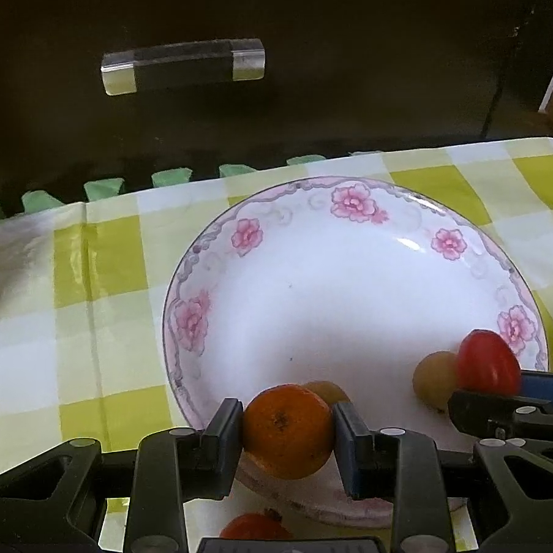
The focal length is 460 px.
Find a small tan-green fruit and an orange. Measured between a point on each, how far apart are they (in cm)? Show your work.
Small tan-green fruit: pixel (434, 379), depth ≈ 20.0 cm
Orange: pixel (286, 432), depth ≈ 13.8 cm
Offset across the image ≈ 6.6 cm
Depth offset = 20.0 − 13.8 = 6.2 cm
Total distance = √(offset across the image² + depth offset²) = √(6.6² + 6.2²) = 9.1 cm
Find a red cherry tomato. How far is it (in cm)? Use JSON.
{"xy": [486, 364], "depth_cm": 16.8}
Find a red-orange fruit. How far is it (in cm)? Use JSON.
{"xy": [256, 526], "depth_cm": 15.7}
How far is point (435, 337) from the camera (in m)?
0.230
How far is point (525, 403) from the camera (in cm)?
14.1
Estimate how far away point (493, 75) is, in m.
0.278
